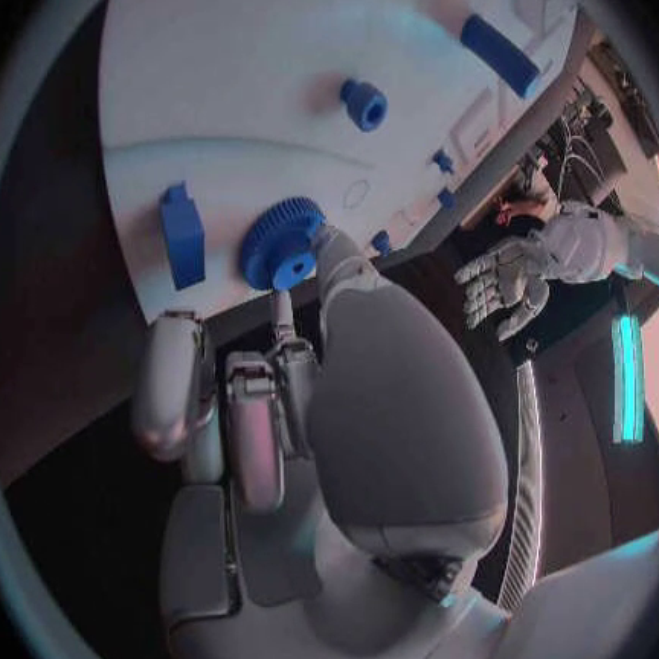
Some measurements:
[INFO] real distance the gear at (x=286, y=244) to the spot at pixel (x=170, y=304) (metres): 0.075
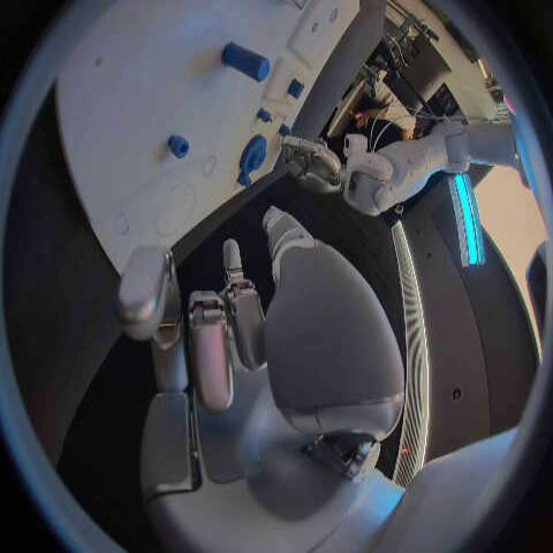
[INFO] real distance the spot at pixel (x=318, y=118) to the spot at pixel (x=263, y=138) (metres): 0.338
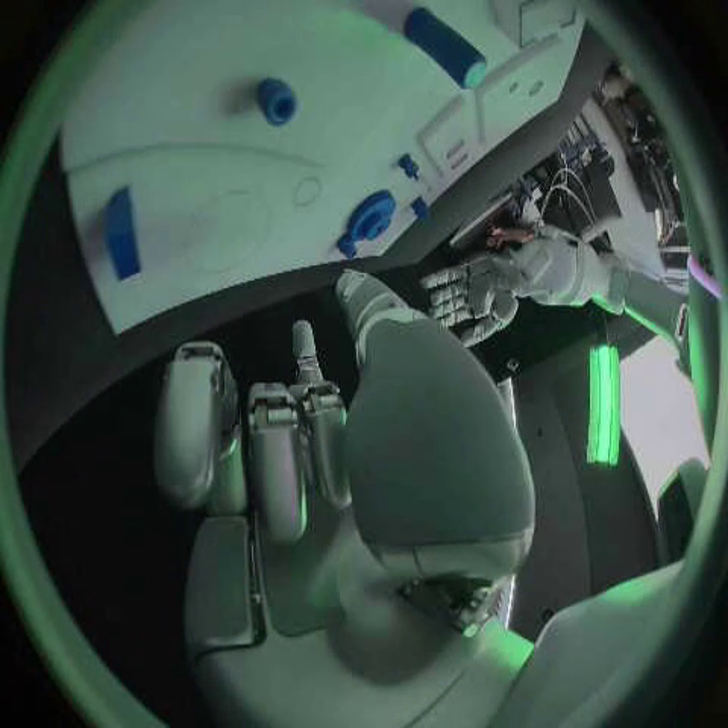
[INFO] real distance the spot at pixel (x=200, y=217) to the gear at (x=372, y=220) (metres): 0.166
